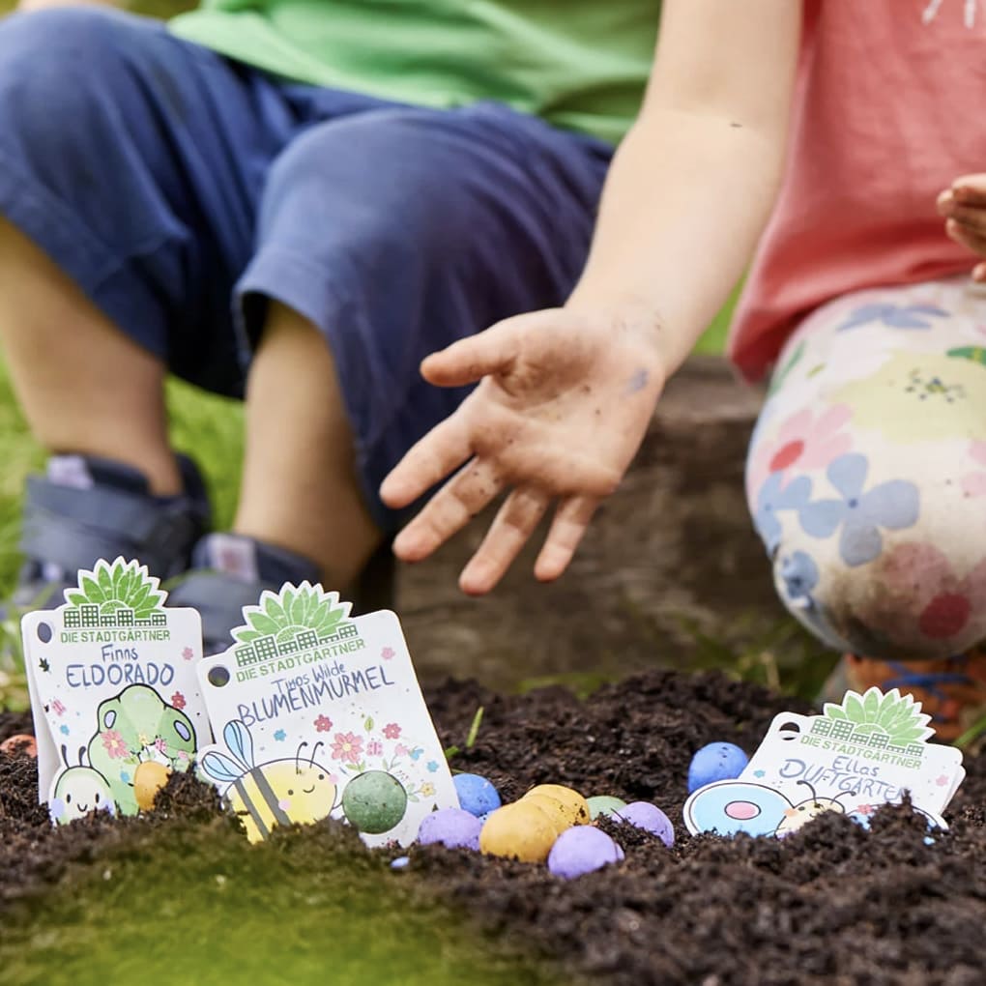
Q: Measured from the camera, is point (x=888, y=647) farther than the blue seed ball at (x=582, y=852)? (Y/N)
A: Y
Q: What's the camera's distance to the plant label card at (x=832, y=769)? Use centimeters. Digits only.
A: 73.1
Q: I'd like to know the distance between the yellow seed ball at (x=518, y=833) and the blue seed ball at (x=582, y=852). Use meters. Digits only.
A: 0.025
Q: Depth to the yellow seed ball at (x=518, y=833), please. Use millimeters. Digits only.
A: 675
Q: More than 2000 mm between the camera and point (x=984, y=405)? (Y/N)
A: N
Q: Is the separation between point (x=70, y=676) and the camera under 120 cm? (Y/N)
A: Y
